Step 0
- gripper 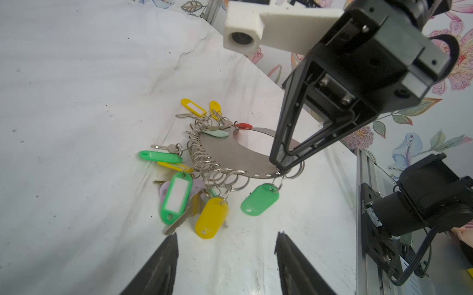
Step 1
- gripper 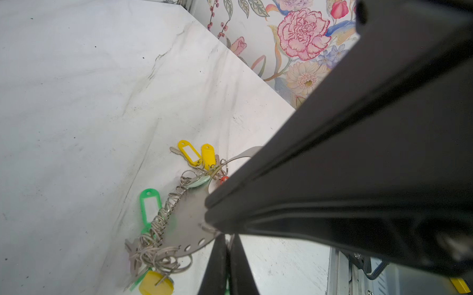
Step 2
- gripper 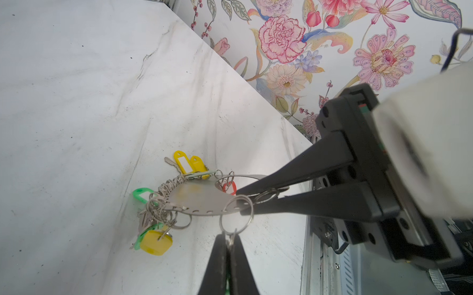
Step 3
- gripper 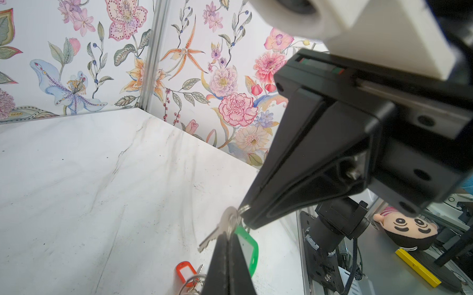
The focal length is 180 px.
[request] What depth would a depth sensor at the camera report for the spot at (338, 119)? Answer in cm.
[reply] 8.5
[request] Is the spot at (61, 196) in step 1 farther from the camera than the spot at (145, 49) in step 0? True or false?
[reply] False
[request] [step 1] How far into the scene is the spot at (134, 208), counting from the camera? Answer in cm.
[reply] 19.8
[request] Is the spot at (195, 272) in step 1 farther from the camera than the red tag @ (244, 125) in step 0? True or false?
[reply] False
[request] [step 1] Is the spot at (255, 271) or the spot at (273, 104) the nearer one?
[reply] spot at (255, 271)
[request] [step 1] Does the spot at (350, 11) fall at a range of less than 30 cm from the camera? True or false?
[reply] False
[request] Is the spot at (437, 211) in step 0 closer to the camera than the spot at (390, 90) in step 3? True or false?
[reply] False
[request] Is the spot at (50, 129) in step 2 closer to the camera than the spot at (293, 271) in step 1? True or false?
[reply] True
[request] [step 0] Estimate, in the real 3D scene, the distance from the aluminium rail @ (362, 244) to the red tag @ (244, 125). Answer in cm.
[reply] 27.4
